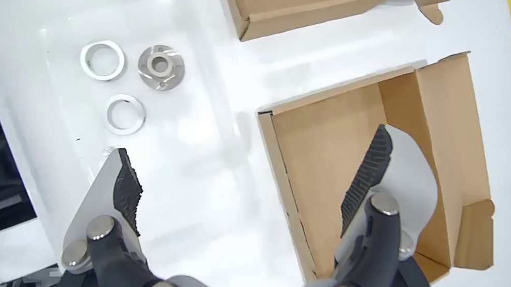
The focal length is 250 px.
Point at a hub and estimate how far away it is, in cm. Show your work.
Position in the image: (162, 66)
Endpoints: (143, 51), (179, 84)
Span in pixels = sqrt((179 - 143)^2 + (84 - 51)^2) = 49 px
Physical span: about 5.8 cm
Distance from the camera = focal length * physical span / span in pixels = 250 * 5.8 / 49 = 29.6 cm
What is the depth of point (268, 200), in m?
0.359
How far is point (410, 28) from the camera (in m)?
0.396
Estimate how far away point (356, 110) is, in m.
0.380
